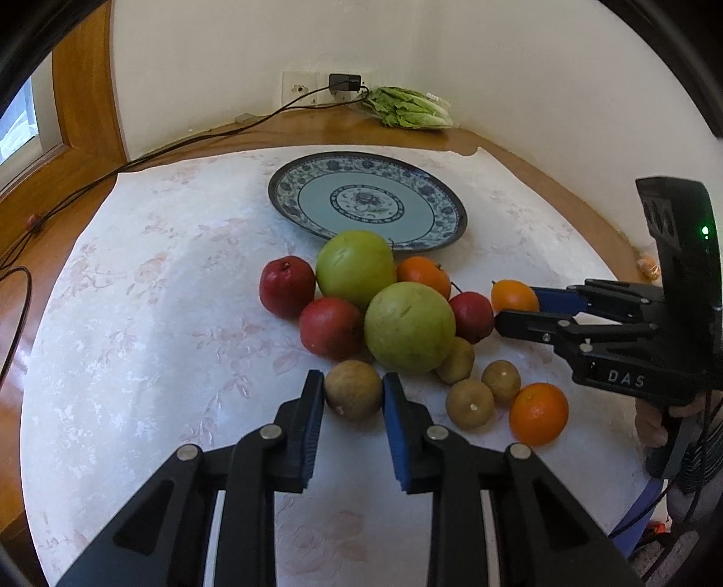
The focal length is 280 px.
Give the depth of pixel x=208, y=361 relative to the camera. Tell me briefly.
About 0.135m.

Give the depth of the tablecloth near x=149, y=343 relative to the camera. Tell me briefly.
About 0.133m.

Give the depth of pixel x=248, y=456 relative to the camera. Tell me briefly.
About 0.066m.

